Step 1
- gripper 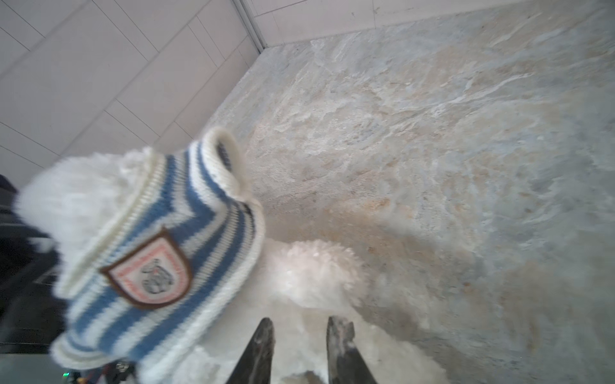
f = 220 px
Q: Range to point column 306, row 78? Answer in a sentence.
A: Point column 306, row 78 lies at roughly 0.512 metres from the camera.
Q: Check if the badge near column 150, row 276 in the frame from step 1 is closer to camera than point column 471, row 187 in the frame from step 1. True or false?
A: True.
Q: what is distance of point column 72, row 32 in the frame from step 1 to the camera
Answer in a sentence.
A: The range from the camera to point column 72, row 32 in the frame from step 1 is 0.457 metres.
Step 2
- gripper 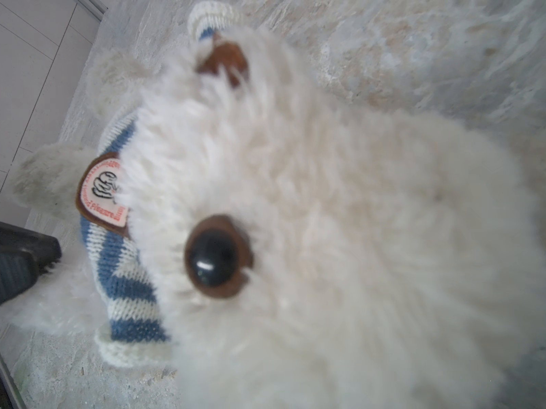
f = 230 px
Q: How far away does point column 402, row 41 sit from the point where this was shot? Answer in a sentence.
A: Along the camera's viewing axis, point column 402, row 41 is 0.167 metres out.
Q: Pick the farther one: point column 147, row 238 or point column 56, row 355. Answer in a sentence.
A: Of point column 147, row 238 and point column 56, row 355, the more remote from the camera is point column 56, row 355.
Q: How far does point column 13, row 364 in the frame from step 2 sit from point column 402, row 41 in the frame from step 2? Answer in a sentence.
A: The distance from point column 402, row 41 in the frame from step 2 to point column 13, row 364 in the frame from step 2 is 0.594 metres.
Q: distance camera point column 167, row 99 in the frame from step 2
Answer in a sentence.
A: The distance between the lens and point column 167, row 99 in the frame from step 2 is 0.065 metres.
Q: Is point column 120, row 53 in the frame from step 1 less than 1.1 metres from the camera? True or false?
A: True.
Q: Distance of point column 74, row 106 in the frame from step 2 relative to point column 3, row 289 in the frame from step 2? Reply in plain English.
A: Straight-line distance, point column 3, row 289 in the frame from step 2 to point column 74, row 106 in the frame from step 2: 0.558 metres.
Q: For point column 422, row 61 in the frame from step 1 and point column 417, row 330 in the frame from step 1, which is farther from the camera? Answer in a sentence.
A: Between point column 422, row 61 in the frame from step 1 and point column 417, row 330 in the frame from step 1, the object deeper in the scene is point column 422, row 61 in the frame from step 1.
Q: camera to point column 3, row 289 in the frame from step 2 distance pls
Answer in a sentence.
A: Point column 3, row 289 in the frame from step 2 has a depth from the camera of 0.086 metres.
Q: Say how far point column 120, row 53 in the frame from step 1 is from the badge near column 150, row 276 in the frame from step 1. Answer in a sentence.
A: The badge near column 150, row 276 in the frame from step 1 lies at a distance from point column 120, row 53 in the frame from step 1 of about 0.652 metres.
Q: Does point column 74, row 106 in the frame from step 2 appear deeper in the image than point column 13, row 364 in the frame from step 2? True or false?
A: True.
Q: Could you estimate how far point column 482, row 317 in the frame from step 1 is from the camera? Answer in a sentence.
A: The z-distance from the camera to point column 482, row 317 in the frame from step 1 is 0.193 metres.
